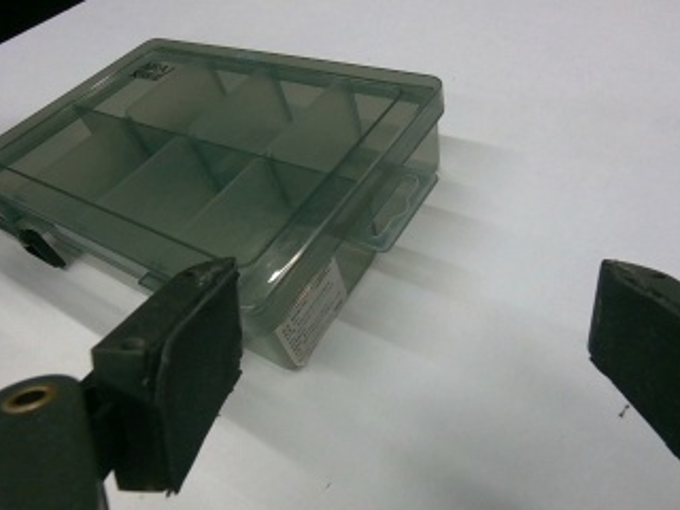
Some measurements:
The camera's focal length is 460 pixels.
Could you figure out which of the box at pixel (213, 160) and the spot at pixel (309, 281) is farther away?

the box at pixel (213, 160)

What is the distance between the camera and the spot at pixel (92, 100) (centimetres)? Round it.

27 cm

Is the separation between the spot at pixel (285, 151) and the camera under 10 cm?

no

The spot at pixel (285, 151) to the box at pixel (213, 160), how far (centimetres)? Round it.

4 cm

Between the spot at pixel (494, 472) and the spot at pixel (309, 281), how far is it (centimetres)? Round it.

8 cm

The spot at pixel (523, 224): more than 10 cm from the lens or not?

yes

